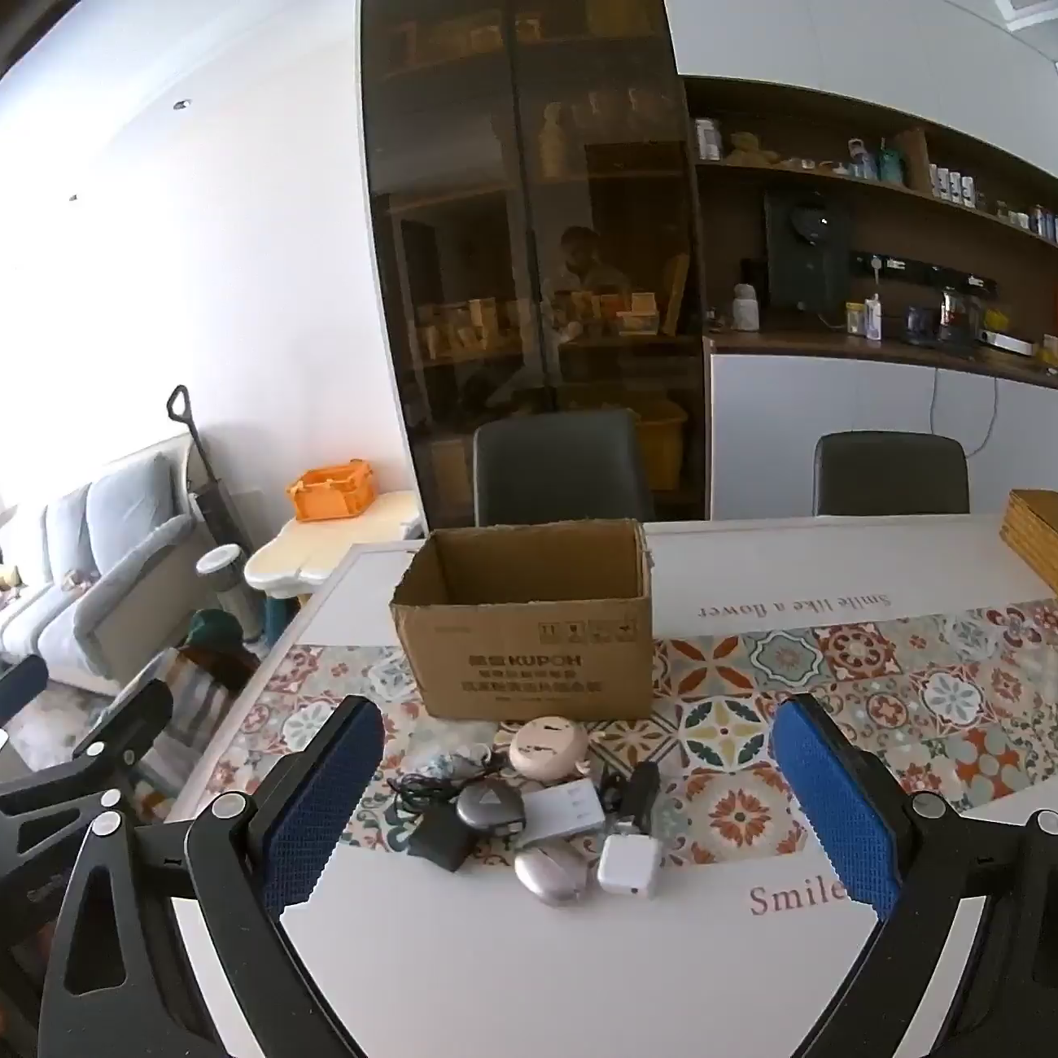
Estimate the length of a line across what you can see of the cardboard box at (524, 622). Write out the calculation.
True span ≈ 22.9 cm
Opposite edges: (396, 628), (651, 618)
Span in the image = √((651 - 396)² + (628 - 618)²) = 255 px
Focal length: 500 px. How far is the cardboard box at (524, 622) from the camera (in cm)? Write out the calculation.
Depth = focal length × true span / span in the image = 500 × 22.9 / 255 = 44.9 cm
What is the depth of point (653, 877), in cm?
31.8
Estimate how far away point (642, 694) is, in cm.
46.5
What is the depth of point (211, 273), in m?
1.368
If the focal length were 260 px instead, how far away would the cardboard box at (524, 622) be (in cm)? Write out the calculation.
Depth = focal length × true span / span in the image = 260 × 22.9 / 255 = 23.3 cm
